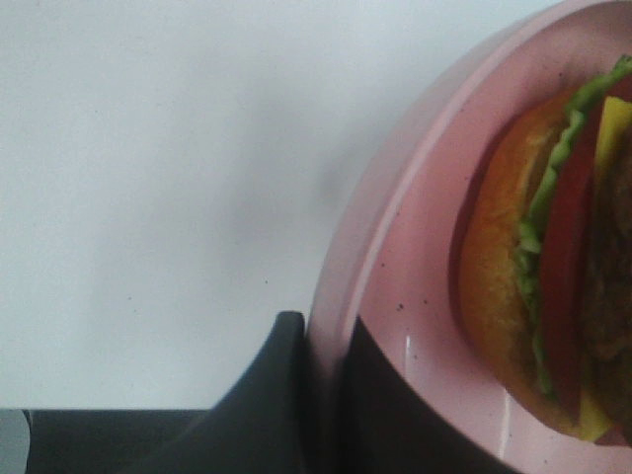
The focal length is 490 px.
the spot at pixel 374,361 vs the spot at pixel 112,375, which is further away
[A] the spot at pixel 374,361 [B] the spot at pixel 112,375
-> [B] the spot at pixel 112,375
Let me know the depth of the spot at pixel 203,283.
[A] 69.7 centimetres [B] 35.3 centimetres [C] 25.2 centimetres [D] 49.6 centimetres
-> [C] 25.2 centimetres
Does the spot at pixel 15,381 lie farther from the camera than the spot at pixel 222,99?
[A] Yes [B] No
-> [B] No
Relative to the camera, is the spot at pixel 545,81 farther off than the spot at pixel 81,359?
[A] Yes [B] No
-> [B] No
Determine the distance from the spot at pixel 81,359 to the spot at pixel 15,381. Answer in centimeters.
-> 2.7 centimetres
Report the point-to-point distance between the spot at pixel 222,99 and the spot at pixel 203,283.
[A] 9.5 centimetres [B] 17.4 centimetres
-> [A] 9.5 centimetres
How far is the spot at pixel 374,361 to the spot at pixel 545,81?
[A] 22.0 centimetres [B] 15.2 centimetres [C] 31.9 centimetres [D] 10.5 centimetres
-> [D] 10.5 centimetres
